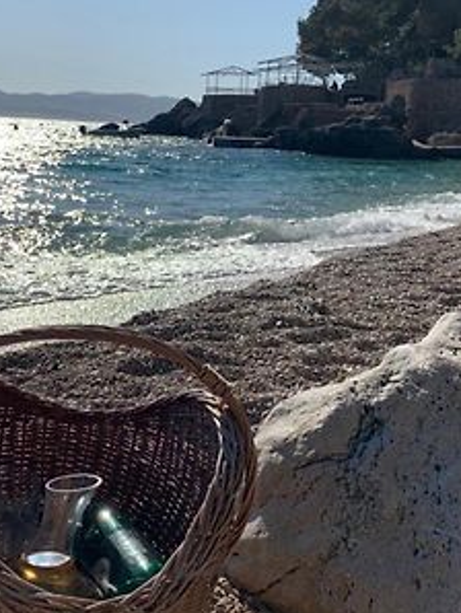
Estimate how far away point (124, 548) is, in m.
2.41
